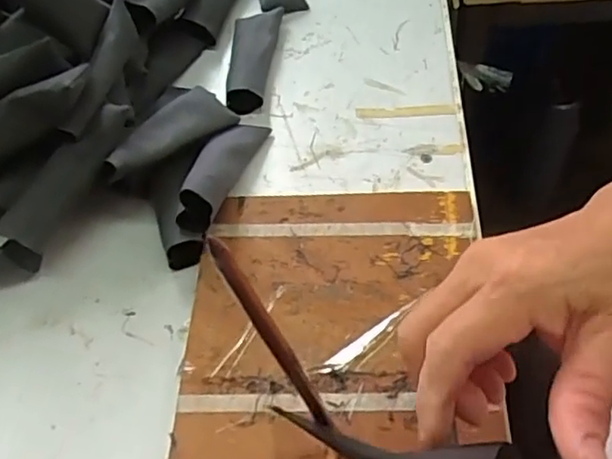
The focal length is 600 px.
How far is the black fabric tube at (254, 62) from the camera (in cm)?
49.2
